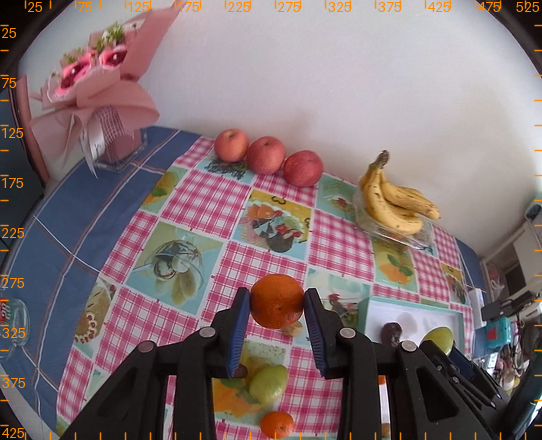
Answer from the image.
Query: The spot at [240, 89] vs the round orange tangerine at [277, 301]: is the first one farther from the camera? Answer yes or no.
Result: Yes
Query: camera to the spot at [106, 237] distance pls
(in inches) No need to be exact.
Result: 10
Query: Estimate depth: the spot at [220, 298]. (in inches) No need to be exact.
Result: 10
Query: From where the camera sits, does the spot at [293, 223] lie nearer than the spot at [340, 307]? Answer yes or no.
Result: No
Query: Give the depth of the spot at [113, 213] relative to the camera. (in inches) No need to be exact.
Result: 11
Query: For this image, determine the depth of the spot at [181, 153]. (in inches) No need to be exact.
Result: 15
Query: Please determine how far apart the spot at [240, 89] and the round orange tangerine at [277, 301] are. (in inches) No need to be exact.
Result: 17
